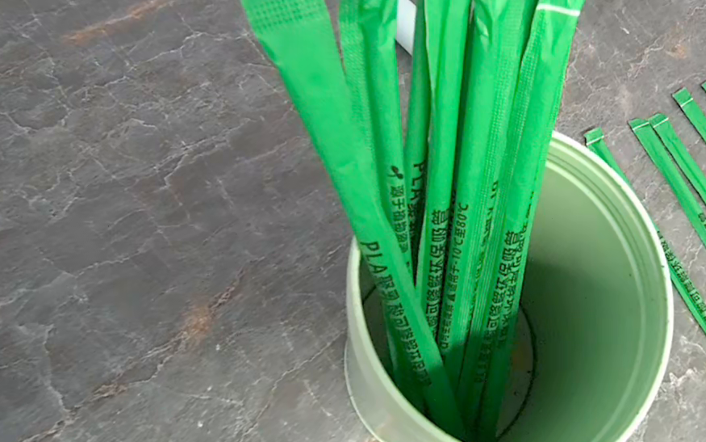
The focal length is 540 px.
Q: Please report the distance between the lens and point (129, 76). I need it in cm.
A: 35.9 cm from the camera.
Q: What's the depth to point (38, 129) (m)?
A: Close to 0.347 m.
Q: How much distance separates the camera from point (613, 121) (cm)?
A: About 35.9 cm from the camera.
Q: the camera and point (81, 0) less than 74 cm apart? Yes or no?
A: Yes
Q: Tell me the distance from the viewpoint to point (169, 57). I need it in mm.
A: 364 mm or so.
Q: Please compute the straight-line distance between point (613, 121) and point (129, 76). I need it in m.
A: They're about 0.301 m apart.
